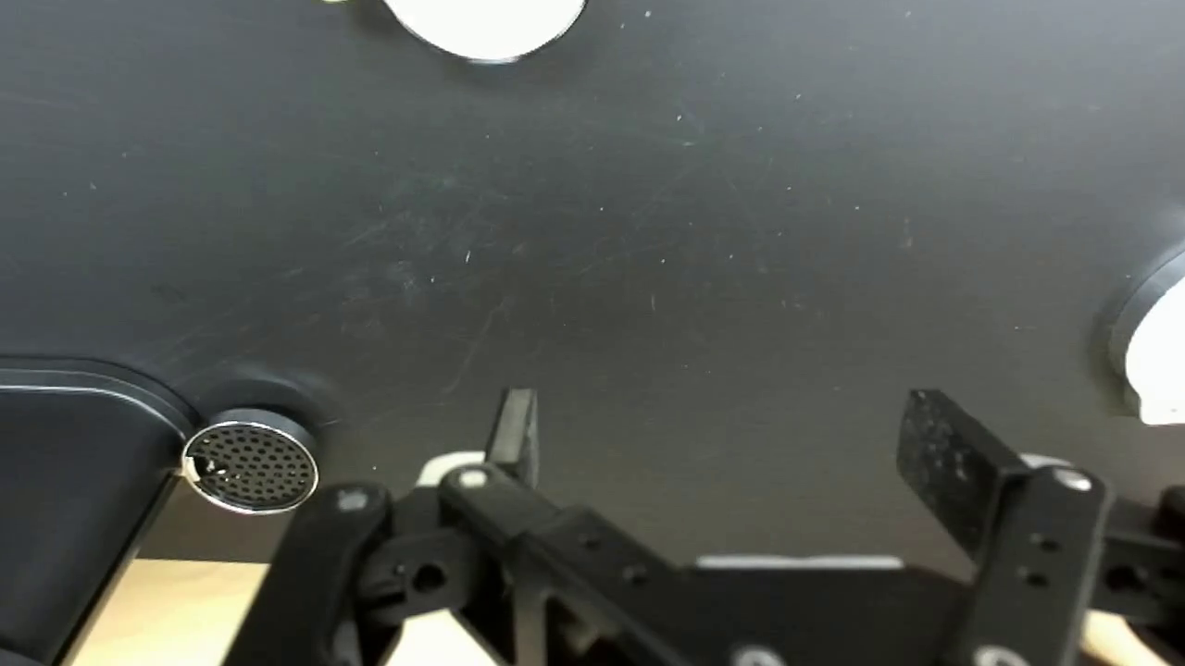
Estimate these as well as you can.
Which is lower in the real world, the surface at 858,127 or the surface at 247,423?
the surface at 858,127
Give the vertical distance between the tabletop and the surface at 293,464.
3.2 centimeters
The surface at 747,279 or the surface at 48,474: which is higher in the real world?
the surface at 48,474
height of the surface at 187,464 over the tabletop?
3.3 centimeters
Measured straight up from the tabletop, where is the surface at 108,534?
10.4 centimeters
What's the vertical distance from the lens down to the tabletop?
39.5 centimeters
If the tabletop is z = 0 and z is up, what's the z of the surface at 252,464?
2.9 centimeters
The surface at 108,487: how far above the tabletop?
7.9 centimeters
